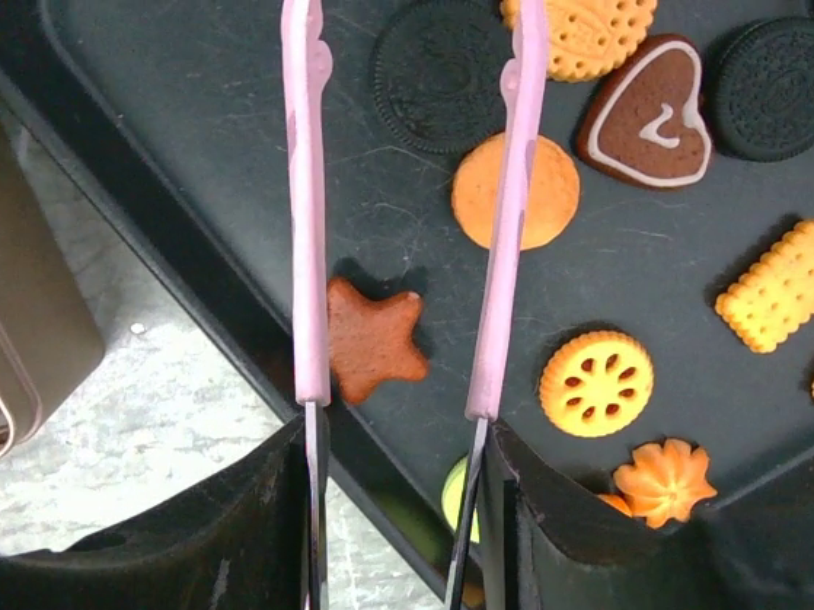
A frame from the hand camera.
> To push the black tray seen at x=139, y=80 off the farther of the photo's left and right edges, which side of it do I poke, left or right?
Left.
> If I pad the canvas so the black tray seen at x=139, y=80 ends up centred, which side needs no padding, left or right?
Right.
